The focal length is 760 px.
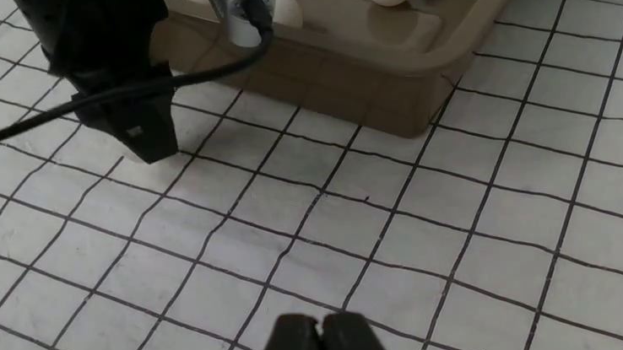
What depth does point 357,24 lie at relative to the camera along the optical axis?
606mm

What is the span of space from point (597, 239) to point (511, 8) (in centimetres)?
23.3

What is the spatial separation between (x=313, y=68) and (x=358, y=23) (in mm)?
132

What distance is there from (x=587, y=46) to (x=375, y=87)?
185 millimetres

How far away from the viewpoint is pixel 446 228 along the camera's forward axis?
463mm

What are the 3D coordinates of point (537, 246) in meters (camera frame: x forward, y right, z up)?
(0.446, 0.130, -0.041)

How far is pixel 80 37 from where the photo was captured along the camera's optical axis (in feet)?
1.293

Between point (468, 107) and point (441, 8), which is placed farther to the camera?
point (441, 8)

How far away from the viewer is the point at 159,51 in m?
0.574

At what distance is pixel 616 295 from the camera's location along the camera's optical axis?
41.8 cm

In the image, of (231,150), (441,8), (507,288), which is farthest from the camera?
(441,8)

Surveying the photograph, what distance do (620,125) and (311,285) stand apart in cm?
23.2

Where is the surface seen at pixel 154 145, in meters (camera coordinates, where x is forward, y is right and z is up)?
(0.470, -0.097, 0.018)

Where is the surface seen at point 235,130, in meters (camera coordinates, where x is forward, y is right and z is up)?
(0.545, -0.055, 0.032)

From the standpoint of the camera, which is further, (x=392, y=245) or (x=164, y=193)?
(x=164, y=193)

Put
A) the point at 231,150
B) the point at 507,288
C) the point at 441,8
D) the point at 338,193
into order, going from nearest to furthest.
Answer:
the point at 507,288 < the point at 338,193 < the point at 231,150 < the point at 441,8

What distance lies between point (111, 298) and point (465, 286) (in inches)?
8.18

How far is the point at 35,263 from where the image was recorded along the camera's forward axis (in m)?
0.480

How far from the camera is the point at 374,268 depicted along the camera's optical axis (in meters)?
0.449

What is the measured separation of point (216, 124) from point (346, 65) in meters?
0.125

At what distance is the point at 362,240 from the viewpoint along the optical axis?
464mm

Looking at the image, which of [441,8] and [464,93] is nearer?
[464,93]

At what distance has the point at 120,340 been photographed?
0.435 meters
